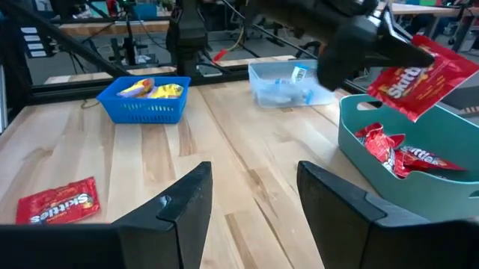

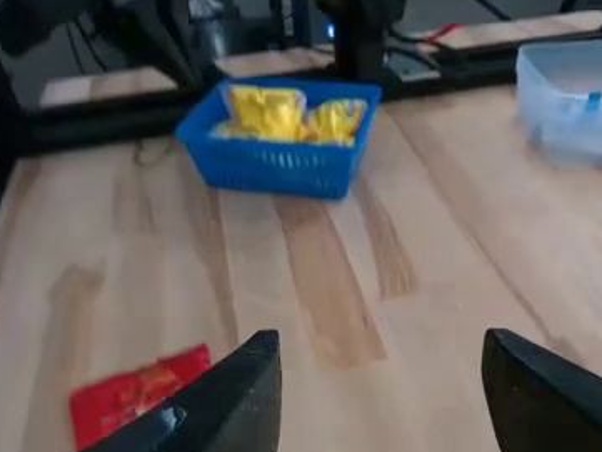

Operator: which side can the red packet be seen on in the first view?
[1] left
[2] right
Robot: [1] left
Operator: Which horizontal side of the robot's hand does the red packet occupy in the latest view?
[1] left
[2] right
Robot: [1] left
